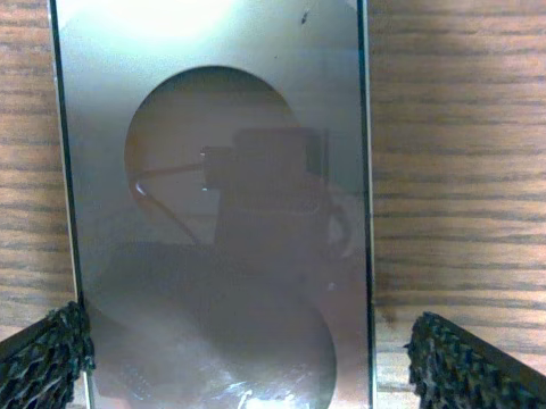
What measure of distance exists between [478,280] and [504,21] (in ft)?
0.238

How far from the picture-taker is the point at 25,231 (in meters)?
0.098

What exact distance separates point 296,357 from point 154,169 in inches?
2.51

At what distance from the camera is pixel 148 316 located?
0.321ft

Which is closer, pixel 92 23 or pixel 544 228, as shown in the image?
pixel 92 23

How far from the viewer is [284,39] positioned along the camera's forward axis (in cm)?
9.2

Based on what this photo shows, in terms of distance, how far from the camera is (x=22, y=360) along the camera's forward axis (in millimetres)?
73

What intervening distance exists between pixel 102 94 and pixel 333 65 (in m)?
0.059

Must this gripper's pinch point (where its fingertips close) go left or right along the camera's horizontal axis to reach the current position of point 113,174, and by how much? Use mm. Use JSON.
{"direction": "left", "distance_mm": 35}

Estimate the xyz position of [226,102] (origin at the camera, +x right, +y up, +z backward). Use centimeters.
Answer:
(-1.2, 2.6, -9.3)

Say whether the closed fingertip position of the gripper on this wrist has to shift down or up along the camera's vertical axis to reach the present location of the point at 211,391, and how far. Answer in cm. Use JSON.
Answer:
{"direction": "down", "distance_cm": 1.8}

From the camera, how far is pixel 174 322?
9.8 centimetres

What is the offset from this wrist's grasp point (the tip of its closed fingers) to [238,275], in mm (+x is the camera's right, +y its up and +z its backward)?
(-2, 15, -3)

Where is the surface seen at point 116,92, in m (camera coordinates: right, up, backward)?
(-0.040, 0.029, -0.092)

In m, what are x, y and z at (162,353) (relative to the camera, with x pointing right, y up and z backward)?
(-0.031, -0.041, -0.099)

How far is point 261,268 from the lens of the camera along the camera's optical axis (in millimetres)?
98

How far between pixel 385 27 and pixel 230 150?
0.177 feet

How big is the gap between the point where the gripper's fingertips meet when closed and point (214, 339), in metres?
0.010

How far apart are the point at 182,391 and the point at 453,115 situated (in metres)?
0.108

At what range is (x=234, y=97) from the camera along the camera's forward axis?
0.306ft

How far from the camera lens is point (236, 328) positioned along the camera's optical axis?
0.100 meters

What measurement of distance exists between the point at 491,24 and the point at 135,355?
13.3 centimetres

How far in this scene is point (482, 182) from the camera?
10.8 centimetres
